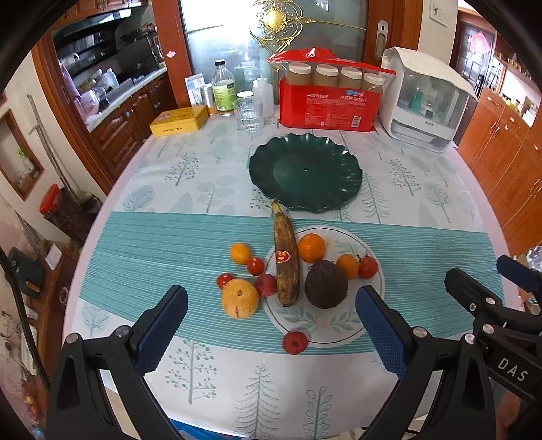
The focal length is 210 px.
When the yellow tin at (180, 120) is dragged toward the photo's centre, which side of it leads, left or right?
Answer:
right
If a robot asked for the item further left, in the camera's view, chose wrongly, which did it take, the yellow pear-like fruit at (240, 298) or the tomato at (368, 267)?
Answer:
the tomato
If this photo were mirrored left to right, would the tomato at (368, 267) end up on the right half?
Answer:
no
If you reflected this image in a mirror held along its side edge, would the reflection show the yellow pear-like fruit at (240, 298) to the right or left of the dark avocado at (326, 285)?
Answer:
right
